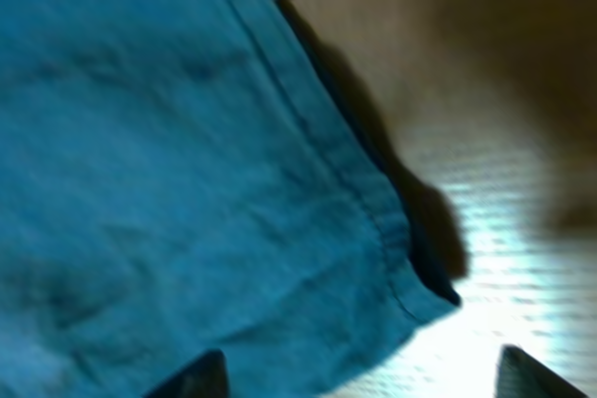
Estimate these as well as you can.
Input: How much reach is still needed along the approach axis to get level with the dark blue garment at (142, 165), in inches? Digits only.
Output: 3.1
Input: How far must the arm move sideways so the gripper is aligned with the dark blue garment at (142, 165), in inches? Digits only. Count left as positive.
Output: 3.2
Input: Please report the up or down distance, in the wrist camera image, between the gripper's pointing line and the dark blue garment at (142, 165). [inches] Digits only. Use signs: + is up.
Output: 1.1
